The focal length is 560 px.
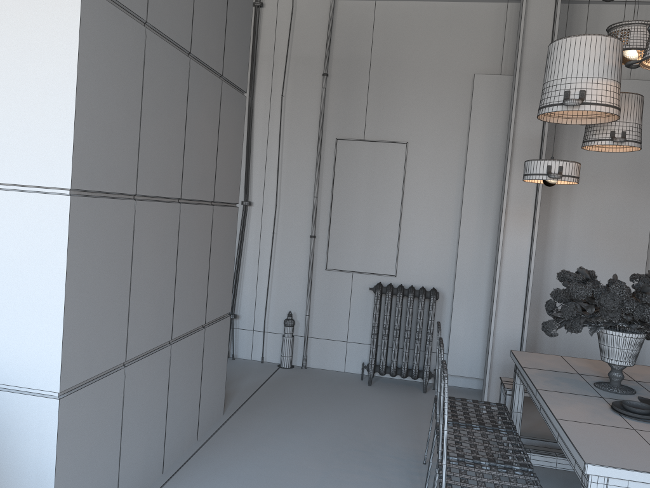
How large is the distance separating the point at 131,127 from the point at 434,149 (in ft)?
11.5

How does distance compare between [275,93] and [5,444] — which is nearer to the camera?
[5,444]

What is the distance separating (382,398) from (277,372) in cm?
112

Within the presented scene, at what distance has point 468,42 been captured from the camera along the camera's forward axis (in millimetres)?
5404

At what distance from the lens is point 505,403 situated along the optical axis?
3969 mm

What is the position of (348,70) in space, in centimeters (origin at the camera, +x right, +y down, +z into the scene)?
(24, -173, 562)

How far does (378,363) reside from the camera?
5.69 meters

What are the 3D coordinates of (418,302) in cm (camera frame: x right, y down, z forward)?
(88, 55, 529)

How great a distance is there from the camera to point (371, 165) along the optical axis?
5607 mm

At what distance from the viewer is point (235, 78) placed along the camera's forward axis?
12.9ft

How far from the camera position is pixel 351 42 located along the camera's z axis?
18.4 feet

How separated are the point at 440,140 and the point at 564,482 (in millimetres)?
3178

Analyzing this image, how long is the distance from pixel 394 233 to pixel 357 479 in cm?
269

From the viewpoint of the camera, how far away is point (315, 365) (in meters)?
5.80

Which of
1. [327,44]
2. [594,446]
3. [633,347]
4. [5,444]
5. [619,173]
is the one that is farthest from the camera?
[327,44]

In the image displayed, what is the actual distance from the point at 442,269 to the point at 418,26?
238cm

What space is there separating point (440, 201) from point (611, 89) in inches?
106

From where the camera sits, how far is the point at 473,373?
17.6 ft

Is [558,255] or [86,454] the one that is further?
[558,255]

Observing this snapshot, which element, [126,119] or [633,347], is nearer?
[126,119]

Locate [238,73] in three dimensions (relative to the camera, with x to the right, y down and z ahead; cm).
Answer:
(-61, -120, 396)

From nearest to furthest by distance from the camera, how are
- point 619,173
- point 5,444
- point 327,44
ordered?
point 5,444 < point 619,173 < point 327,44

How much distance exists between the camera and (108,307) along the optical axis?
2.57 metres
